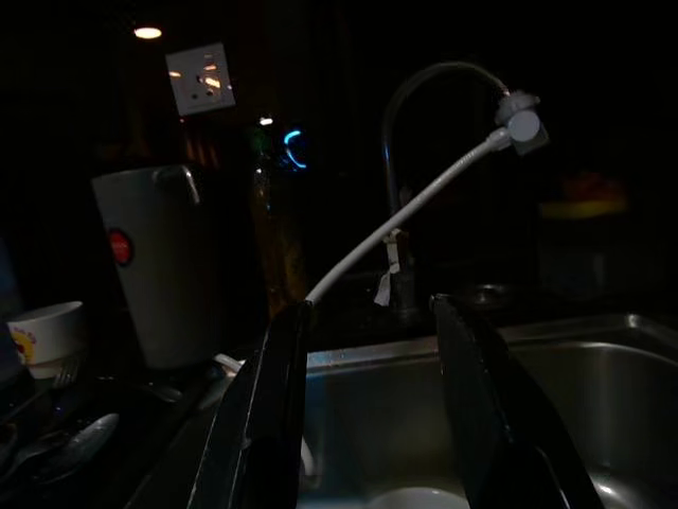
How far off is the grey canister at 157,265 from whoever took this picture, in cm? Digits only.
50.3
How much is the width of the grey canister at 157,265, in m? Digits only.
0.119
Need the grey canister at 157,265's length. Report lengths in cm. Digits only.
23.9
